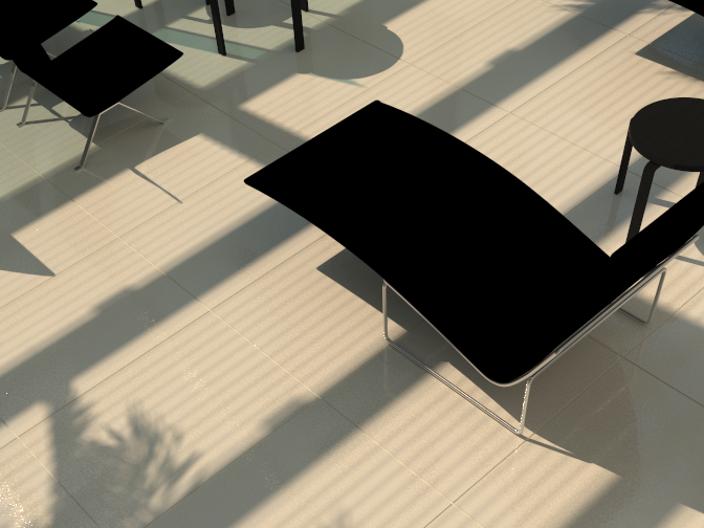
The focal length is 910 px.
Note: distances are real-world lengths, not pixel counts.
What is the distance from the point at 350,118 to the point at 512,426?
1905 millimetres

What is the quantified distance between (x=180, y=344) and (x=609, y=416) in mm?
2029

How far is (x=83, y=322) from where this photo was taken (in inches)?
181

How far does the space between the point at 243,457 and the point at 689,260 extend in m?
2.44

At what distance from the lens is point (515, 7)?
21.7ft

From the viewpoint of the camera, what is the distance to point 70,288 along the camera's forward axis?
4.78 m

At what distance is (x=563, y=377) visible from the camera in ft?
13.7

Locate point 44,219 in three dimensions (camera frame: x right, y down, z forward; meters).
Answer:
(-1.74, -0.25, 5.22)

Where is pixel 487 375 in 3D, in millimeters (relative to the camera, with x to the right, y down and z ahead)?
(573, 470, 3869)

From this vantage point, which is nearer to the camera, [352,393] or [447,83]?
[352,393]

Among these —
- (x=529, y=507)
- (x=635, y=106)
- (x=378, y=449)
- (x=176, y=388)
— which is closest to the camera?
(x=529, y=507)

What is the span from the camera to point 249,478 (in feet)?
12.5

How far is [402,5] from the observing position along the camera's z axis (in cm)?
674

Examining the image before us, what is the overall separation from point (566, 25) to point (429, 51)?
92 centimetres

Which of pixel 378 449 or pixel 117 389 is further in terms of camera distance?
pixel 117 389

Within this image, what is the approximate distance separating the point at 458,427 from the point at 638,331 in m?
1.03

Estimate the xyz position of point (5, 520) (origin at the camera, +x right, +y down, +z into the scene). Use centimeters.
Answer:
(-148, 108, 371)

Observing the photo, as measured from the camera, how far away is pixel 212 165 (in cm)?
551

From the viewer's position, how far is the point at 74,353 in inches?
174

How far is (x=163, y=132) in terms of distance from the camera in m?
5.79

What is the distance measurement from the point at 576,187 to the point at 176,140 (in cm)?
236

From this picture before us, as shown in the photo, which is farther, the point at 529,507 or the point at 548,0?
the point at 548,0

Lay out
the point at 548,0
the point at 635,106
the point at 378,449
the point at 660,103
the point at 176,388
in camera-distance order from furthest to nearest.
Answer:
the point at 548,0 > the point at 635,106 > the point at 660,103 > the point at 176,388 > the point at 378,449
